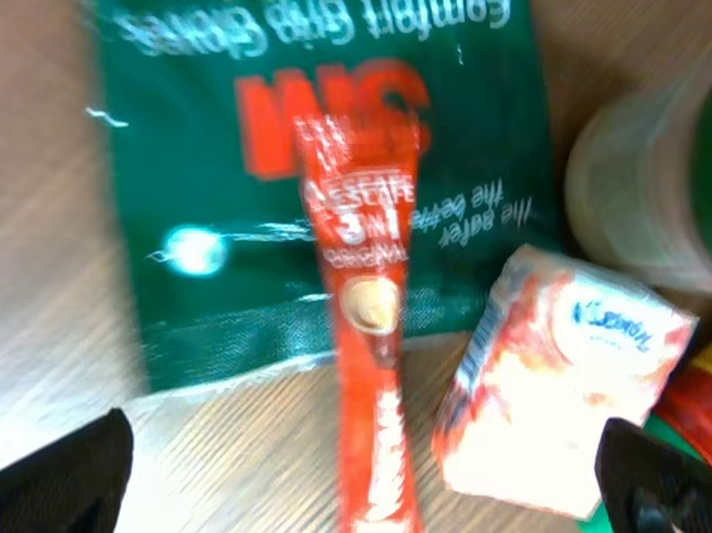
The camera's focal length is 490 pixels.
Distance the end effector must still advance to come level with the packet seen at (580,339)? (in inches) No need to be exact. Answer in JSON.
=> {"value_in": 2}
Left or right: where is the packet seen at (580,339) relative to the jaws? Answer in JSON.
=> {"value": "right"}
